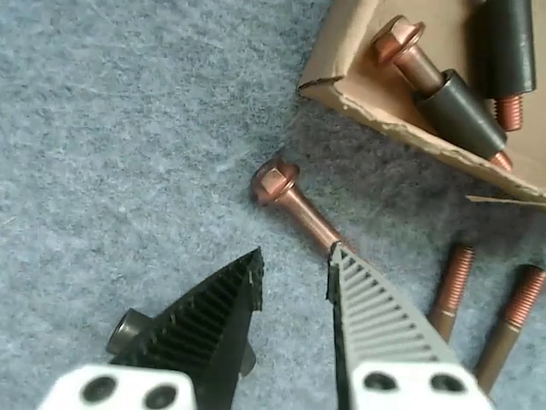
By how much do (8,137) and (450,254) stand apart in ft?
0.61

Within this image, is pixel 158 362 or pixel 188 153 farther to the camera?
pixel 188 153

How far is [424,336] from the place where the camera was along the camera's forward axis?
0.09 meters

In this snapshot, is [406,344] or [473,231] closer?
[406,344]

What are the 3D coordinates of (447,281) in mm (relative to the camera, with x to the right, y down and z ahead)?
(77, 34, 170)

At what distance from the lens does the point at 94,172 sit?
0.15 m

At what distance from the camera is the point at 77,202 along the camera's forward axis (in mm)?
148

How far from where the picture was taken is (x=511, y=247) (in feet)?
0.58

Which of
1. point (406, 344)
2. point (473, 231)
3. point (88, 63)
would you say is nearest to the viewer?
point (406, 344)

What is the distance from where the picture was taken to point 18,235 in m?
0.15

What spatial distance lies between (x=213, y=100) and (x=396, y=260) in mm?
104

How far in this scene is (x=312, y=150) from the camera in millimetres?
156

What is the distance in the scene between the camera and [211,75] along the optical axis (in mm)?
146

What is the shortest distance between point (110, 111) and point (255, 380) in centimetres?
12.8

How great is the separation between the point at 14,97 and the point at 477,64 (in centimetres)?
17.7

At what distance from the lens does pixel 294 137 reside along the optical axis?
15.4cm

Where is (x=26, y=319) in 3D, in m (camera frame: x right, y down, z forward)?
(-0.098, 0.046, 0.154)

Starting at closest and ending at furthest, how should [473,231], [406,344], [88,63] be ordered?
[406,344]
[88,63]
[473,231]

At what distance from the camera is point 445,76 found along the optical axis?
0.467 ft

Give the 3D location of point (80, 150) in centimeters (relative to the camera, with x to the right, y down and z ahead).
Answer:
(-7.2, -2.0, 14.5)

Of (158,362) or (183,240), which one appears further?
(183,240)

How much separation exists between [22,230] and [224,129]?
0.09 meters

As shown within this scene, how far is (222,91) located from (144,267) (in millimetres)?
77
